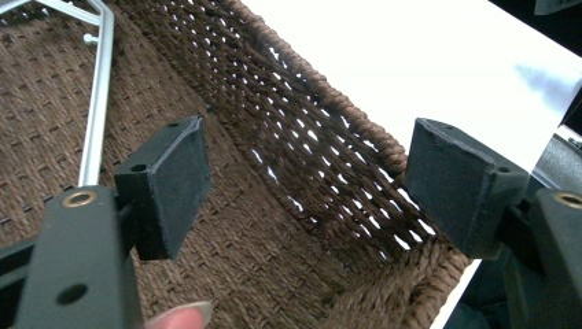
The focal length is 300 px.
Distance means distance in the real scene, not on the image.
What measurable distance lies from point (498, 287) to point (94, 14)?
0.528m

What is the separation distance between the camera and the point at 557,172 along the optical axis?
4.273ft

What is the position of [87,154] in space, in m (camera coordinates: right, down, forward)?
(-0.139, -0.007, 0.202)

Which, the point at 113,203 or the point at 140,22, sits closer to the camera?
the point at 113,203

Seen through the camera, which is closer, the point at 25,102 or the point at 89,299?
the point at 89,299

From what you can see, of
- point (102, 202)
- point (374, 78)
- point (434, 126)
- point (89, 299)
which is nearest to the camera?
point (89, 299)

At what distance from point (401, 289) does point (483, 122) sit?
0.305 meters

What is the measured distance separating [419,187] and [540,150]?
0.344 metres

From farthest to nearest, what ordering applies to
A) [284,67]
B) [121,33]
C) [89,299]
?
[121,33], [284,67], [89,299]

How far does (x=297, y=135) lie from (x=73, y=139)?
17.3cm

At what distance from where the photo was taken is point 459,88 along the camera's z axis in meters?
0.369

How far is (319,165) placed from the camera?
0.586 feet

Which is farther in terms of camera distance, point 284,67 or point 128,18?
point 128,18

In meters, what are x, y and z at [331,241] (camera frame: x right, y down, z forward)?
(0.030, 0.056, 0.215)

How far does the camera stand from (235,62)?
193mm

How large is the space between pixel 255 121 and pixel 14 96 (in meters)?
0.191

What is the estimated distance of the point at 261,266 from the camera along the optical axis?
0.204m

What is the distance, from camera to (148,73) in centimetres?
26.9

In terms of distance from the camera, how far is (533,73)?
0.424 meters

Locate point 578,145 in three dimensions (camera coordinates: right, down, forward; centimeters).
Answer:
(138.0, -8.6, 141.0)

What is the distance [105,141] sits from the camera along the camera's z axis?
0.742 feet

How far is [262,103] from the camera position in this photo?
0.192 meters

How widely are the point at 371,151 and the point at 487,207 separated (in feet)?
0.221
